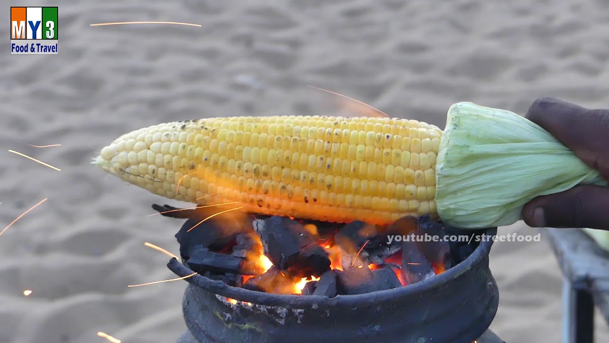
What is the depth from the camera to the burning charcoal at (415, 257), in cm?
119.6
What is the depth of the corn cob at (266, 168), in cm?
123.0
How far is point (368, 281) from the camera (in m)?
1.186
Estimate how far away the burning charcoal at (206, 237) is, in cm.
122.8
